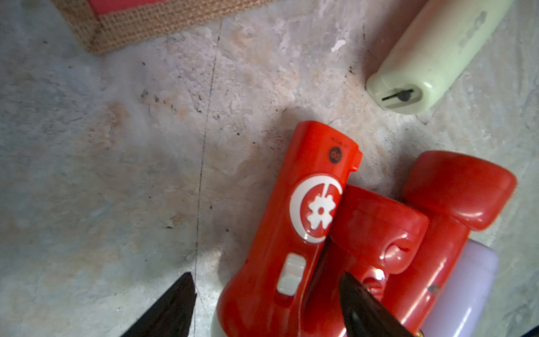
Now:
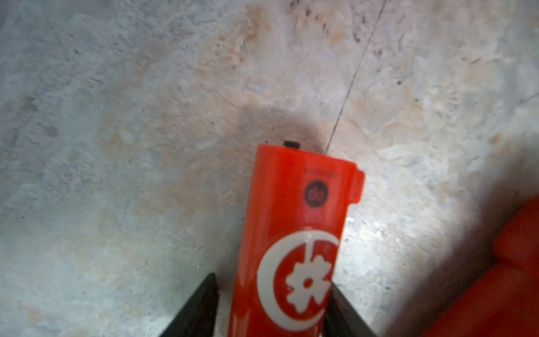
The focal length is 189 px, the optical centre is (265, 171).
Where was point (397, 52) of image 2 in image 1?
[230, 114]
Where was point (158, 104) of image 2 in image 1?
[46, 190]
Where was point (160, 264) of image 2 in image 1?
[82, 319]
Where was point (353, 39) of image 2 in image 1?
[196, 111]
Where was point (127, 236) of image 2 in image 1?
[43, 305]
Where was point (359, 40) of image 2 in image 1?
[200, 111]
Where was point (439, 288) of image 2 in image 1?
hidden
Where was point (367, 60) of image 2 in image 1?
[210, 123]
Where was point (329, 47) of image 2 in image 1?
[180, 120]
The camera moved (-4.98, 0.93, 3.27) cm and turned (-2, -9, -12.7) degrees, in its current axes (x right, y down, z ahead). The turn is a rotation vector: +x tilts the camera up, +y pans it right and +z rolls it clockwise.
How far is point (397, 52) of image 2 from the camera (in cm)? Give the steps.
Same point in image 1: (230, 114)
Lens distortion: small, but non-square pixels can throw off triangulation
Estimated depth ≈ 7.8 cm
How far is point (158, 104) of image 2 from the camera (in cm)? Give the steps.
Same point in image 1: (46, 190)
Lens distortion: small
Without the rotation = (46, 190) rotated by (2, 9, 12.7) degrees = (107, 143)
Shift in x = 107 − 158 = -51 px
Pixels from centre = 107 − 265 = -158 px
Depth = (focal length × move right − pixels from centre × move ahead) / shift = (189 × (-4.98) − (-158) × 3.27) / (-51) = (-941.22 − (-516.66)) / (-51) = -424.56 / (-51) = 8.3 cm
